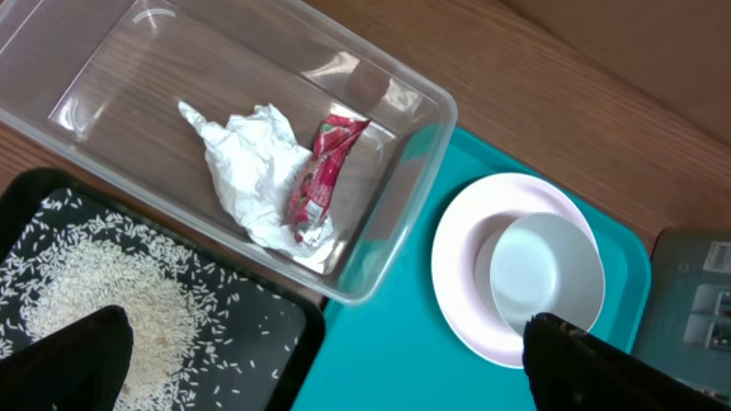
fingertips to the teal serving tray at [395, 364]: 2.4 inches right, 9.8 inches down, 7.9 inches forward
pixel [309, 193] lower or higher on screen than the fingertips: higher
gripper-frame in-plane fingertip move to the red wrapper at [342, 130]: 0.4 inches right, 2.1 inches down
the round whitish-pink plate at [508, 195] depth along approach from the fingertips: 11.9 inches
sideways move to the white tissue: 2.4 inches left
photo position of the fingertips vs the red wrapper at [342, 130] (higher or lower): lower
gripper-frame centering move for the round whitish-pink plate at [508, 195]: 7.1 inches right, 4.9 inches down
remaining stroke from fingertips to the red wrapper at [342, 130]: 12.0 inches
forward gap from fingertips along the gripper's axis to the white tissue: 9.8 inches
